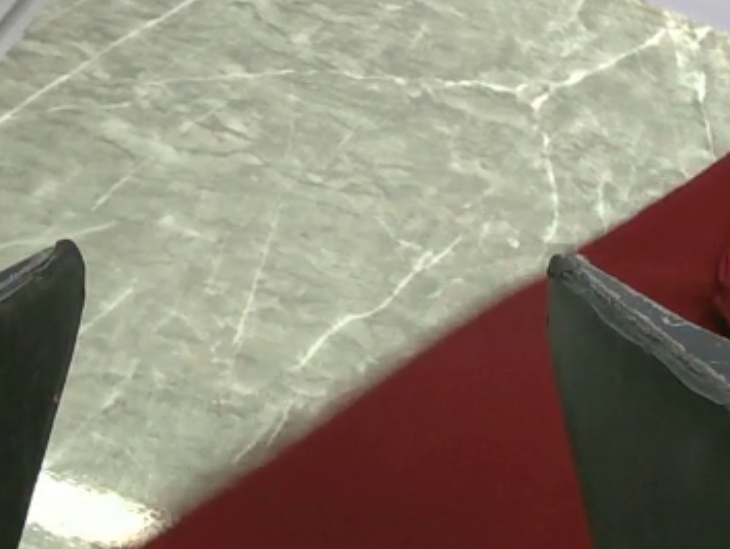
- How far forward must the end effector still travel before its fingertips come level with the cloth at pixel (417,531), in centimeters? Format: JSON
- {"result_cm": 3.2}
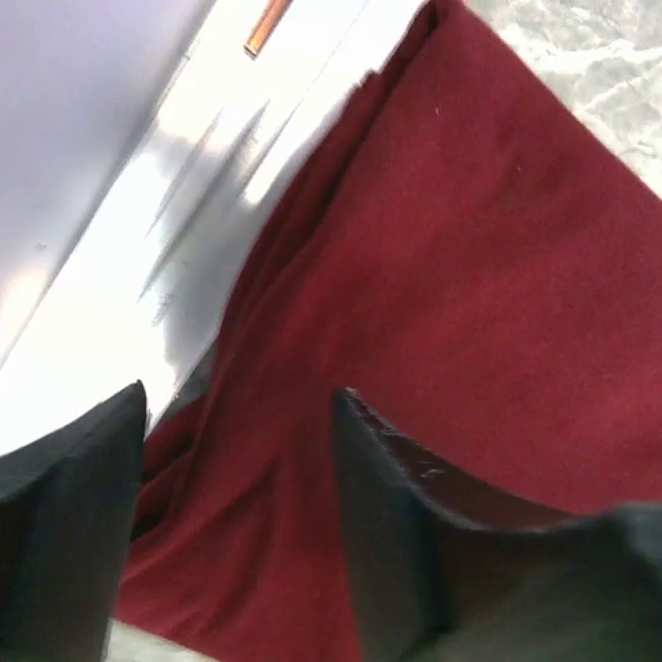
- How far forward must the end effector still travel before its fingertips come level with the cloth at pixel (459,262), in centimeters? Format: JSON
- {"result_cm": 4.7}
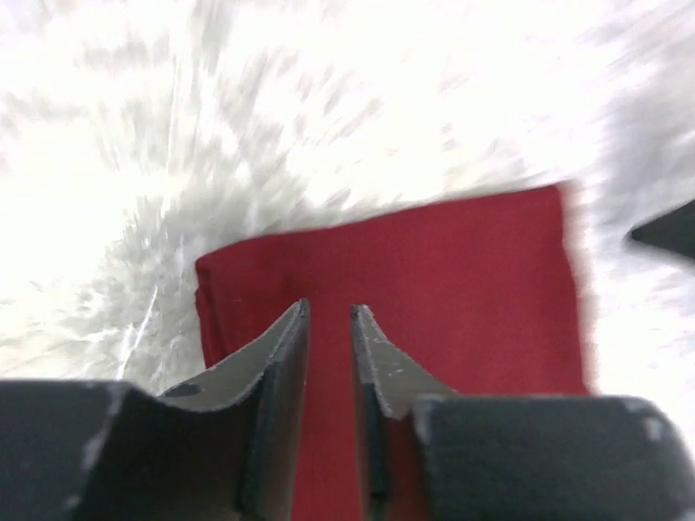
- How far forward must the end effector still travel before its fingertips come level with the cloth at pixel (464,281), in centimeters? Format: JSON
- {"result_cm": 10.7}
